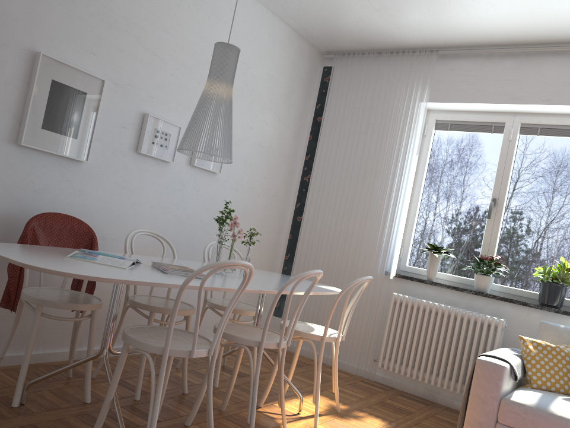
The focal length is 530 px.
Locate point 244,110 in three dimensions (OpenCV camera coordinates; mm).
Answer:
(-342, -863, 4420)

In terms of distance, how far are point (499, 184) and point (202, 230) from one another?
2476 mm

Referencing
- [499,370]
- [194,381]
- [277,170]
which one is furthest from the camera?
[277,170]

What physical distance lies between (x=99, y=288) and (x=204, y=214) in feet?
3.44

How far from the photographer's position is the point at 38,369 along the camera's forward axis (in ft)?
10.1

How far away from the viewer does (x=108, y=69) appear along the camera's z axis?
3.32 meters

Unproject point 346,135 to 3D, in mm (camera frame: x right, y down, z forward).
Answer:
(569, -728, 4910)

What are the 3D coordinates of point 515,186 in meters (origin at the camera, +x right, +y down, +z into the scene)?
(1.90, -0.23, 4.33)

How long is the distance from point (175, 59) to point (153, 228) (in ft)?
3.98

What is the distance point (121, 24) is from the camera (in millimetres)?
3354

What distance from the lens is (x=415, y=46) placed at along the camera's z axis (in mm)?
4615

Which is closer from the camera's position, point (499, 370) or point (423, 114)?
point (499, 370)

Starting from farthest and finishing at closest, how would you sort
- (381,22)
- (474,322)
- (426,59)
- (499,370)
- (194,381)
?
(426,59) > (381,22) > (474,322) > (194,381) > (499,370)

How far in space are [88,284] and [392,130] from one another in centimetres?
286

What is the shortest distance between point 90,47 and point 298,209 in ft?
8.43

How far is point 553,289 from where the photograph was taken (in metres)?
3.83

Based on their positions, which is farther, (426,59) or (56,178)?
(426,59)

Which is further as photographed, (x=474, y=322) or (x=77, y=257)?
(x=474, y=322)

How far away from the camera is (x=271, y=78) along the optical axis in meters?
4.66

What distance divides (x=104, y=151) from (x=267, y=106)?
5.67 feet

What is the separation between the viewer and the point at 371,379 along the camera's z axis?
14.5 feet

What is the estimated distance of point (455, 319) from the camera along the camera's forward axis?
4.02 m

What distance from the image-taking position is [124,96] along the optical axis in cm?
345
